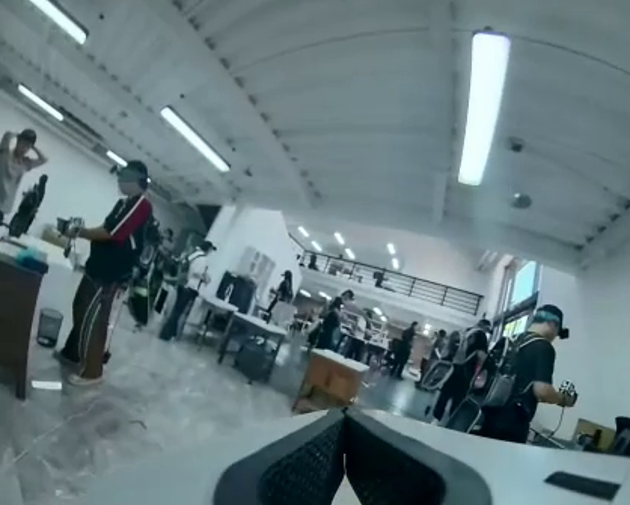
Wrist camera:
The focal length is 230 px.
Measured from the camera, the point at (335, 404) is 1.98 m away.
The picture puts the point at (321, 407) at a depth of 2.01 m.
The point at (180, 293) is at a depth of 2.75 m.
